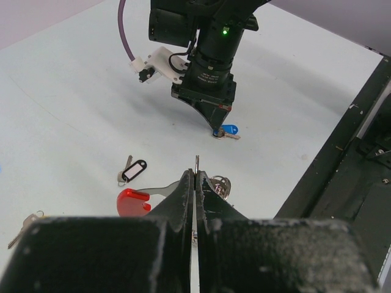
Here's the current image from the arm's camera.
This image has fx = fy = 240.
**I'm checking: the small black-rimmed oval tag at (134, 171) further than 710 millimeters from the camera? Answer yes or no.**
No

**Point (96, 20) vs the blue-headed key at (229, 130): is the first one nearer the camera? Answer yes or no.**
No

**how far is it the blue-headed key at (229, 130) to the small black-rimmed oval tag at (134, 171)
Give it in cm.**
I get 19.1 centimeters.

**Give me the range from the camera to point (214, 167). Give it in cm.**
It's 42.4 centimeters away.

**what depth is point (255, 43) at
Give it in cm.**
About 60.6 centimeters from the camera.

